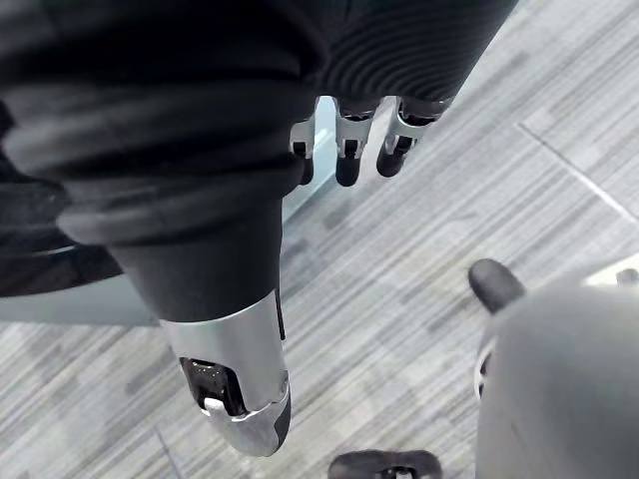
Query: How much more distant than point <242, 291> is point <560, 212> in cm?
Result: 45.1 centimeters.
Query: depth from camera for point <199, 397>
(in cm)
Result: 7.9 centimeters.
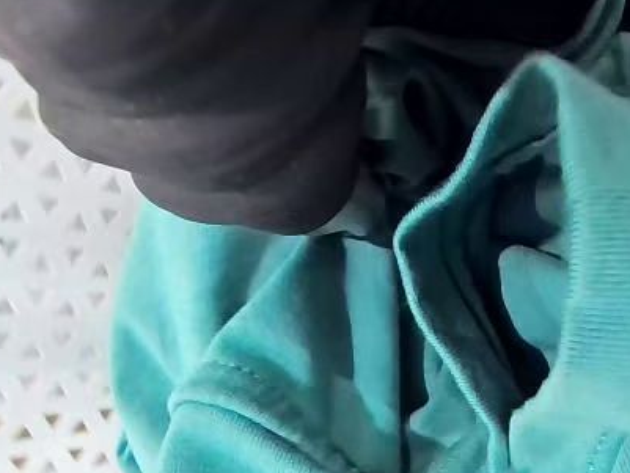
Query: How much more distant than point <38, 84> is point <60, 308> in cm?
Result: 7.2 centimeters.
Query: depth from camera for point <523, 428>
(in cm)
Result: 7.9 centimeters.
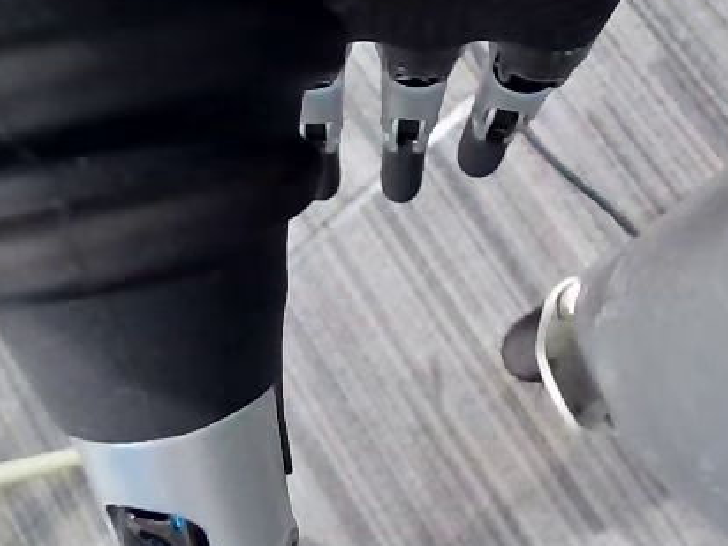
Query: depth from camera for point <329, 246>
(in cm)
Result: 55.9 centimeters.
